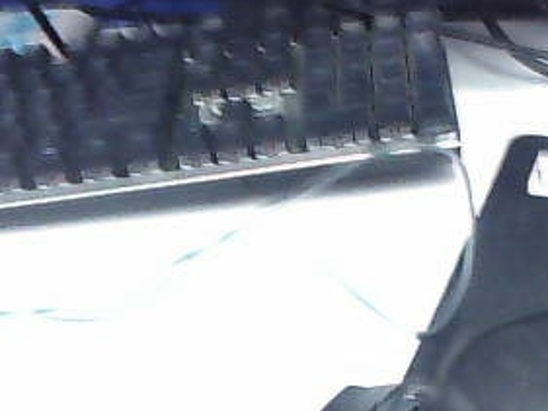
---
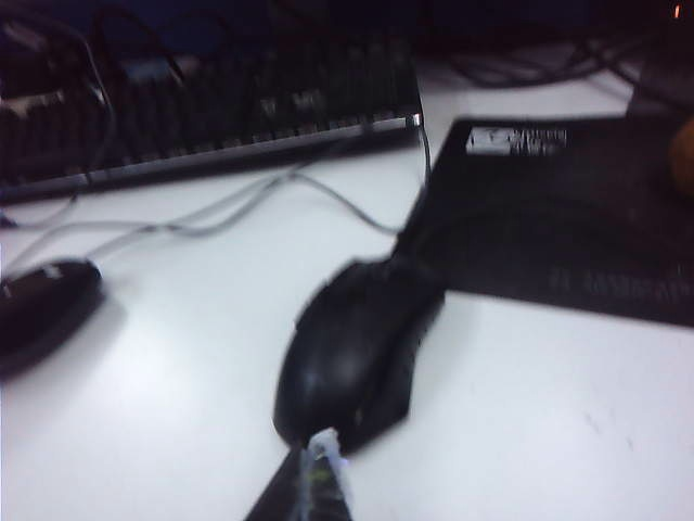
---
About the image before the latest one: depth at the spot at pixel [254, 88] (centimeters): 47
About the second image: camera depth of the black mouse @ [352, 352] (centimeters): 22
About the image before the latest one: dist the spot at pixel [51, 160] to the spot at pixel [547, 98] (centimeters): 27
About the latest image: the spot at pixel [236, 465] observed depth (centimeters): 22
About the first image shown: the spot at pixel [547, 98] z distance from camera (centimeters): 49
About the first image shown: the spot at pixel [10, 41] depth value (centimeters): 60
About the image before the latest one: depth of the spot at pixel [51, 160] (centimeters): 45
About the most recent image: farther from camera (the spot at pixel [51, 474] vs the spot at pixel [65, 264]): spot at pixel [65, 264]
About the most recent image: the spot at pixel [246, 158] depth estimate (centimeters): 41
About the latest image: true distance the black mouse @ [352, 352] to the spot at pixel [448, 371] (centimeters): 6
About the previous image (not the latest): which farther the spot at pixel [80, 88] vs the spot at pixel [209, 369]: spot at pixel [80, 88]
